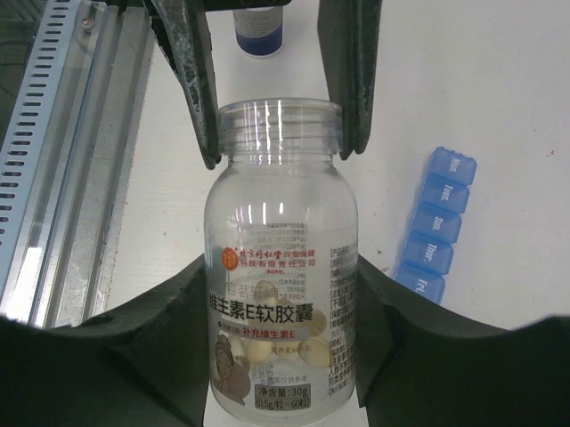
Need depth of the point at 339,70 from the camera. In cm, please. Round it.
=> Its depth is about 11 cm.
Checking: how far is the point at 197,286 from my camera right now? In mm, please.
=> 105 mm.
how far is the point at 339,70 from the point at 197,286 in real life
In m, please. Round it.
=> It's about 0.08 m.
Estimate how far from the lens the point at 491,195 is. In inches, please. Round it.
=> I'd say 13 in.
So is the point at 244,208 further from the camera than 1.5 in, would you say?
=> Yes.
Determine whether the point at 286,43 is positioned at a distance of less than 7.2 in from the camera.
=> No.
